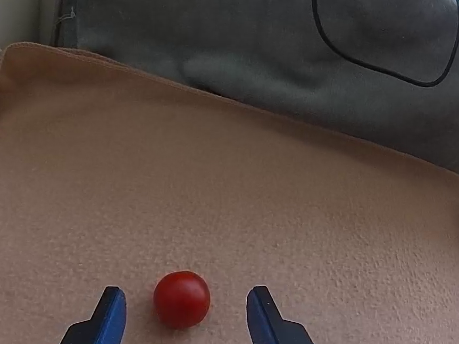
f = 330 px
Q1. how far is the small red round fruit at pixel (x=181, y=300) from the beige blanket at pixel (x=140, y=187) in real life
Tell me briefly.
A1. It comes to 81mm.

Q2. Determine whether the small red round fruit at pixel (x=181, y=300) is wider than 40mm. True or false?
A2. False

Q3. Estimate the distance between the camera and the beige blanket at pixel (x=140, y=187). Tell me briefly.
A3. It's 191mm away.

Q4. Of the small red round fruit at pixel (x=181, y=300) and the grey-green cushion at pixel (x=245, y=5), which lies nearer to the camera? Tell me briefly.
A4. I'd say the small red round fruit.

